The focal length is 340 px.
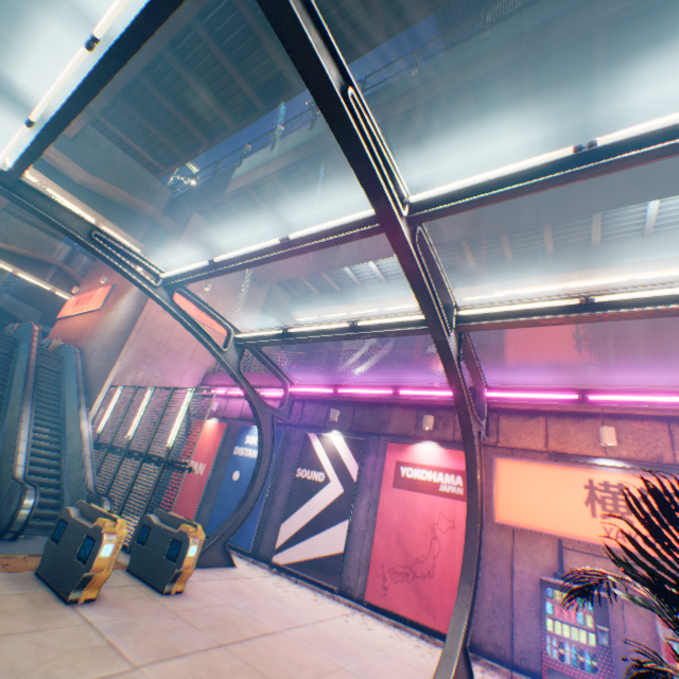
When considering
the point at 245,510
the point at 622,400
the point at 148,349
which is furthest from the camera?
the point at 148,349

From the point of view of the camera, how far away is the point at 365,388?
11.5 m

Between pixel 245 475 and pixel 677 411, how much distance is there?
1325cm

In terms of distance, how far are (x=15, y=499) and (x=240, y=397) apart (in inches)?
331

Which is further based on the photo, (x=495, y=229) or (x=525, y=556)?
(x=495, y=229)

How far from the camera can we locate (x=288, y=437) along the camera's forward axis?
44.4 ft

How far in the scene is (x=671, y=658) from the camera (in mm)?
5676

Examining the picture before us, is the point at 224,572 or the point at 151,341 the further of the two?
the point at 151,341

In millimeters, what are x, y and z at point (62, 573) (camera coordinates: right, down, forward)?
(-5216, 4398, 6383)

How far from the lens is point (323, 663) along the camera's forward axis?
19.4ft

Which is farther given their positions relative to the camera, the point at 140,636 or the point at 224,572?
the point at 224,572

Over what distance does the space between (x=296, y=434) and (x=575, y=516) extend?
9.05m

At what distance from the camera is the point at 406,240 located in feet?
17.1

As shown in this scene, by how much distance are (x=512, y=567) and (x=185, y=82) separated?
750 inches

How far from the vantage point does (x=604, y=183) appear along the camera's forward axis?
11406mm

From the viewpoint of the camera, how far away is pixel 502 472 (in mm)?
8852

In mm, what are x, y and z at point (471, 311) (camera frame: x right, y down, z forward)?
(2716, -578, 6980)

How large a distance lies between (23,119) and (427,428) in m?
19.0

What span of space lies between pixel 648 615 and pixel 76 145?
23652mm

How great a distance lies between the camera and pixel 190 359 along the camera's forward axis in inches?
711

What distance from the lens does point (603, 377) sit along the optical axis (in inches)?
351

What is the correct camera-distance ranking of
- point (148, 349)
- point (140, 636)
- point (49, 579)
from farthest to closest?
point (148, 349) → point (49, 579) → point (140, 636)

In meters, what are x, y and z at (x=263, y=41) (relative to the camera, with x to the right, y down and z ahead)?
(-2.46, -9.66, 11.02)
